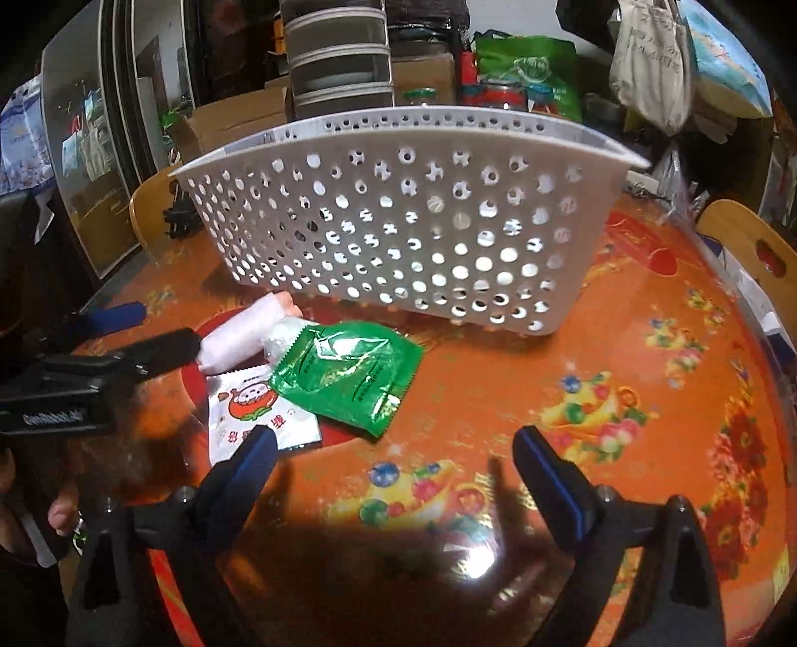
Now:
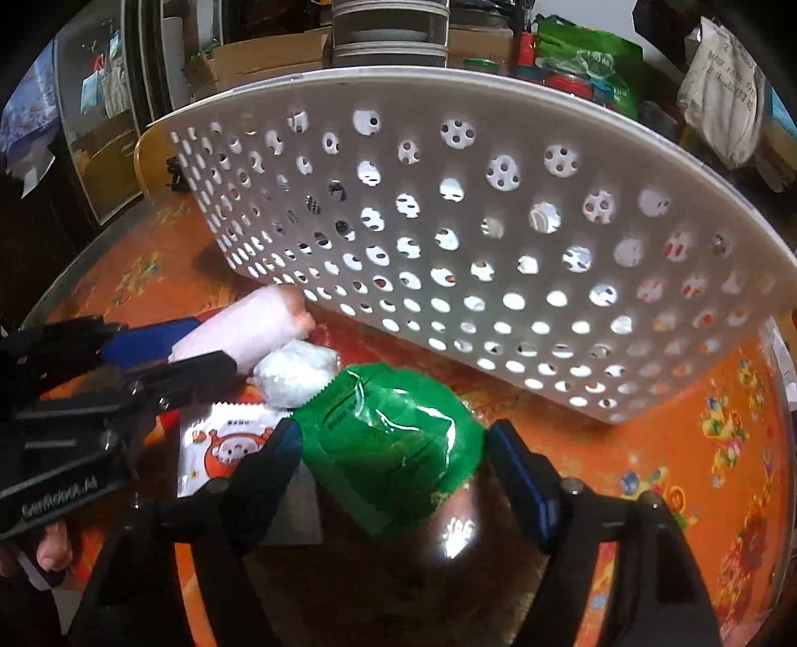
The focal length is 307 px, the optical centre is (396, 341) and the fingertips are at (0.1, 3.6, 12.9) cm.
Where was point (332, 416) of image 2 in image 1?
[305, 363]
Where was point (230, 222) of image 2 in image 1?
[232, 247]
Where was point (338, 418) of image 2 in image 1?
[309, 362]
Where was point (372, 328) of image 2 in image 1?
[343, 300]
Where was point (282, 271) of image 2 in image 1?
[273, 272]
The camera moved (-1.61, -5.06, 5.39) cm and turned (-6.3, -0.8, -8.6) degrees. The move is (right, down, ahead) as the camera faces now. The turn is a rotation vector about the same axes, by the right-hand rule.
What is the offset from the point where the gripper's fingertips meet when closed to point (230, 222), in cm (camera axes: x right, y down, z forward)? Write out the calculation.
Match in image 1: (232, 247)
Lens distortion: too large to triangulate
Depth by eye ≈ 13.3 cm
Right of the camera ≈ -8.6 cm
Down from the camera ≈ -6.2 cm
Offset = (right, down, depth) − fingertips = (-8.6, -6.2, 13.3) − (0.1, 3.6, 12.9) = (-8.7, -9.8, 0.4) cm
Between the fingers? no
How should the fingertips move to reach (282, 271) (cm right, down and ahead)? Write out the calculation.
Match in image 1: (273, 272)
Lens distortion: too large to triangulate
Depth by eye ≈ 14.9 cm
Right of the camera ≈ -5.9 cm
Down from the camera ≈ -3.6 cm
Offset = (right, down, depth) − fingertips = (-5.9, -3.6, 14.9) − (0.1, 3.6, 12.9) = (-6.0, -7.2, 2.0) cm
Between the fingers? no
